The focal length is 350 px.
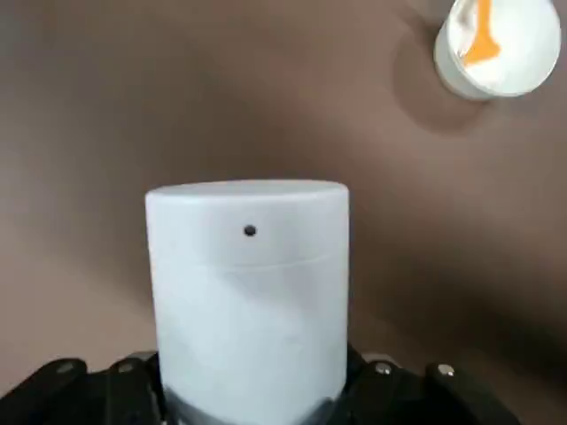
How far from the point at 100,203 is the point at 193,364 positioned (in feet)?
0.945

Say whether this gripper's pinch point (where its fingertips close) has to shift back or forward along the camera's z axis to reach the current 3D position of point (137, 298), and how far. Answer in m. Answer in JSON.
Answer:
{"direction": "forward", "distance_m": 0.171}

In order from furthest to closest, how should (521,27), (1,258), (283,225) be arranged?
(521,27), (1,258), (283,225)

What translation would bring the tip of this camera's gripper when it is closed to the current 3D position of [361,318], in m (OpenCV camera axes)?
(0.087, 0.054, 0.199)

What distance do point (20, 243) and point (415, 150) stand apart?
1.311 feet

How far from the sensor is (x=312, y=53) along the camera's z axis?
357 mm

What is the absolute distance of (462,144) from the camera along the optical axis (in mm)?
376

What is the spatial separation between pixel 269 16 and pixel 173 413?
368mm

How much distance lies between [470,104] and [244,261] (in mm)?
393

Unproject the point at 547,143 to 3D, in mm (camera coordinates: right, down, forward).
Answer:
(301, -84, 389)

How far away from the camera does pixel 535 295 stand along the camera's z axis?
382 mm

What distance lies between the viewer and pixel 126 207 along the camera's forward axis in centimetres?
32.9

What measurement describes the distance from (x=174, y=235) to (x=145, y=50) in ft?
1.066

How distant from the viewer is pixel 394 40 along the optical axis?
1.210 feet

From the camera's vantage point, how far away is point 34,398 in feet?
0.293

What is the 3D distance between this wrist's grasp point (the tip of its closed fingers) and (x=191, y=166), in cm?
22.4

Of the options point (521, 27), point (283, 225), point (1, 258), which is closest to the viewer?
point (283, 225)

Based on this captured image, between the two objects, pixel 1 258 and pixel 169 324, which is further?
pixel 1 258

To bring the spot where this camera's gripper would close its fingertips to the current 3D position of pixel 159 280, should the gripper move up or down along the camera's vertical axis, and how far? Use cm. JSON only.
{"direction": "up", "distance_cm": 3.4}

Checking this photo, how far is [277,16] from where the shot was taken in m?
0.353

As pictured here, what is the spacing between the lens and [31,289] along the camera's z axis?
316 millimetres

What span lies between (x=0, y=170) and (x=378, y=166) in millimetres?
365

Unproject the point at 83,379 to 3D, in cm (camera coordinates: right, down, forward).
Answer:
(-6.0, 4.8, 10.2)

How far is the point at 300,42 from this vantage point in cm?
35.6

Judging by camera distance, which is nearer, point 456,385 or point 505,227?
point 456,385

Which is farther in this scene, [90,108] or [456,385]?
[90,108]

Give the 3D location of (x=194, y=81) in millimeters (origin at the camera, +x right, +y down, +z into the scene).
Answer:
(-90, -135, 341)
